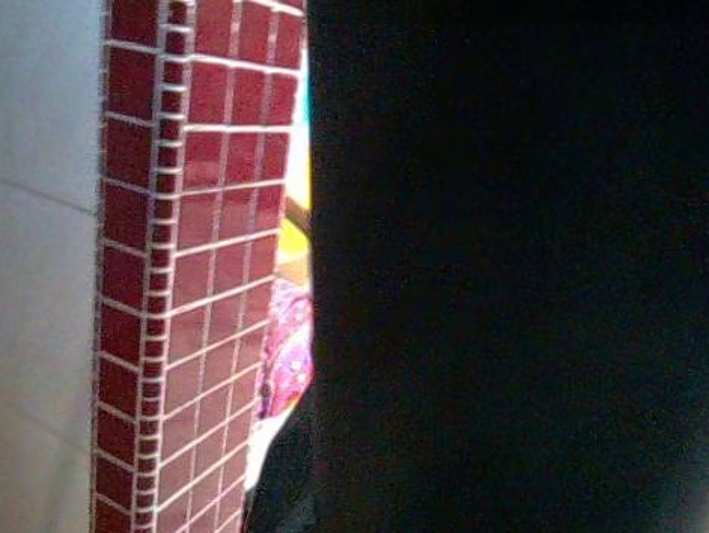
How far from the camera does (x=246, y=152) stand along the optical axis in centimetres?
52.4

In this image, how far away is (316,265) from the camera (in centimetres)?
6.8

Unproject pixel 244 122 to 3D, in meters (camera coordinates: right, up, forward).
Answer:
(-0.091, 0.118, 0.510)

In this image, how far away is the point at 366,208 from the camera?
2.45 inches

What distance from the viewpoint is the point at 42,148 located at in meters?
0.518

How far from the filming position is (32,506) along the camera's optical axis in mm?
643

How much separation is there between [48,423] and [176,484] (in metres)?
0.139

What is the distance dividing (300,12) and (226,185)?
0.166m

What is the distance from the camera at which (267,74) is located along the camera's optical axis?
1.701 feet

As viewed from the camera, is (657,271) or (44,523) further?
(44,523)

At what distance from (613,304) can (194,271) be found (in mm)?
471

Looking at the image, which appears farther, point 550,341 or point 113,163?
point 113,163

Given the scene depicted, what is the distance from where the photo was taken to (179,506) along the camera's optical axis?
594 millimetres

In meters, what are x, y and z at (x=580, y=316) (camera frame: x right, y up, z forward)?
(0.024, -0.005, 0.063)

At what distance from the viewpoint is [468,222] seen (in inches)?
2.39

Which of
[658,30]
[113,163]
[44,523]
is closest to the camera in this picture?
[658,30]

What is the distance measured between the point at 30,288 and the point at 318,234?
57.8cm

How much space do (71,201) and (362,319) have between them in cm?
50.6

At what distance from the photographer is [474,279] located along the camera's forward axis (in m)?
0.063

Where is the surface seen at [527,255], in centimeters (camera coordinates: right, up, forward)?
(1.7, 0.1, 6.1)

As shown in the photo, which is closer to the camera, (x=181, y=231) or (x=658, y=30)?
(x=658, y=30)

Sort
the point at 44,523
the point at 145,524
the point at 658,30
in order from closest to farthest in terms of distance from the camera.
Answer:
the point at 658,30, the point at 145,524, the point at 44,523
